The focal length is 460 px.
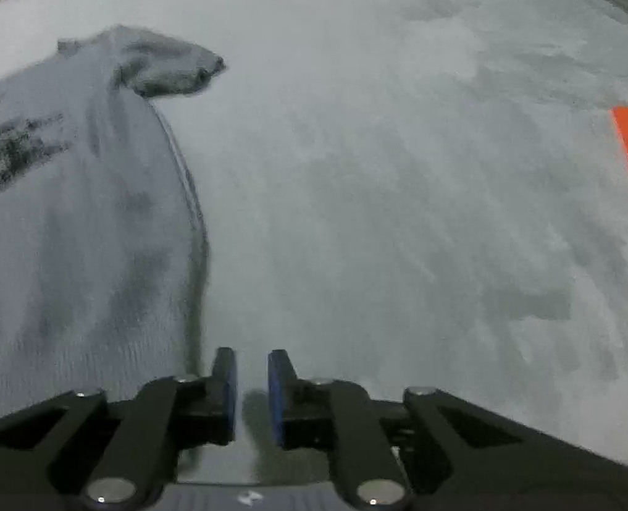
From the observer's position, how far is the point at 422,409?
0.08m

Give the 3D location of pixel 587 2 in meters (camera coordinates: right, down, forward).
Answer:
(0.296, -0.254, 0.361)

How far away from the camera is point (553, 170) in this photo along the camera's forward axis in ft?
0.72

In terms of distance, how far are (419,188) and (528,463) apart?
173 mm

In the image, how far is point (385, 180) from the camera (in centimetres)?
22.9

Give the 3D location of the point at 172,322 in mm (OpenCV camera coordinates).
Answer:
(-58, 28, 183)

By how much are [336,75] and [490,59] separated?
12.0cm

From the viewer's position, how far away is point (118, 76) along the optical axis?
364 mm

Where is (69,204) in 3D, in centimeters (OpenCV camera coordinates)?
(-14.2, -3.0, 24.0)

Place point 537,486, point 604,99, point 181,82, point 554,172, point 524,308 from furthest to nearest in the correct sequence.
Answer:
point 181,82 > point 604,99 > point 554,172 > point 524,308 > point 537,486

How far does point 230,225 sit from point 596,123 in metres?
0.23

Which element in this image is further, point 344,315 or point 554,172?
point 554,172

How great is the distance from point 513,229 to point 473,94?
0.12 metres

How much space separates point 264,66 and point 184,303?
222 millimetres

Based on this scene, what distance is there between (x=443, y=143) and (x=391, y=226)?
0.237 feet

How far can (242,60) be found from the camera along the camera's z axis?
13.75 inches

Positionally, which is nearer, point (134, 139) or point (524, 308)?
point (524, 308)

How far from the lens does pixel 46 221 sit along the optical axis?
0.764 feet

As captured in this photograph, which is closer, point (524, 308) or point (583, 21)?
point (524, 308)

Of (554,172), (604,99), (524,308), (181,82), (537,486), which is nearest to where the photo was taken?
(537,486)

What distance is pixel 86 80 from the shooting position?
37.3 centimetres

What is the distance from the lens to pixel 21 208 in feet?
0.80

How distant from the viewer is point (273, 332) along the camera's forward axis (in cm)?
17.6
